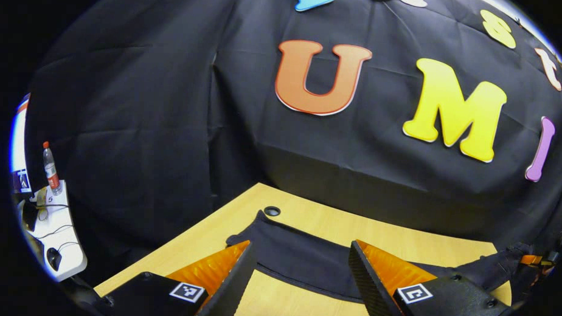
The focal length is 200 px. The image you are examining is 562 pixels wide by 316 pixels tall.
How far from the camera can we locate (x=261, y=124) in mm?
695

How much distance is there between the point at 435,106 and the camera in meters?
0.40

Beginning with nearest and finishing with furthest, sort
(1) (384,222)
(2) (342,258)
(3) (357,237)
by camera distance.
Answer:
(2) (342,258), (3) (357,237), (1) (384,222)

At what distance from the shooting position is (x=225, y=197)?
890 millimetres

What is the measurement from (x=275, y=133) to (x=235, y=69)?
1.085 feet

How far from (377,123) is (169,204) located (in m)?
0.86

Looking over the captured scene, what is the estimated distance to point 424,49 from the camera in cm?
37.5

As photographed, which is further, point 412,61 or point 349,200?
point 349,200

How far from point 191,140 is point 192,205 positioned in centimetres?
32.6

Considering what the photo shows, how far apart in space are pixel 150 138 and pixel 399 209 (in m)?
0.93

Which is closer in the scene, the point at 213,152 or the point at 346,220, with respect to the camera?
the point at 346,220

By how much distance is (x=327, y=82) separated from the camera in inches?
22.04

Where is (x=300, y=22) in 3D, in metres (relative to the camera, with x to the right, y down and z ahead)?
(0.048, -0.577, 0.559)

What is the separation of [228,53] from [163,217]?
0.81 metres

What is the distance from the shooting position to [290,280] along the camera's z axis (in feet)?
1.08

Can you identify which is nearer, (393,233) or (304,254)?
(304,254)

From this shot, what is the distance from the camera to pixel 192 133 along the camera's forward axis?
0.72m

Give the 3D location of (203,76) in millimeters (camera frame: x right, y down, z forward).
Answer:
(-316, -363, 667)

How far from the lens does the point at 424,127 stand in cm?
43.8

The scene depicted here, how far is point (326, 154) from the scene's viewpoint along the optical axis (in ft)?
1.96

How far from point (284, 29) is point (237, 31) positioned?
0.629 ft

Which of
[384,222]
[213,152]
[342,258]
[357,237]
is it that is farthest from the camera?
[213,152]

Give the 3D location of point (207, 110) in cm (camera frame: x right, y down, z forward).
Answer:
(-30.3, -21.9, 72.8)
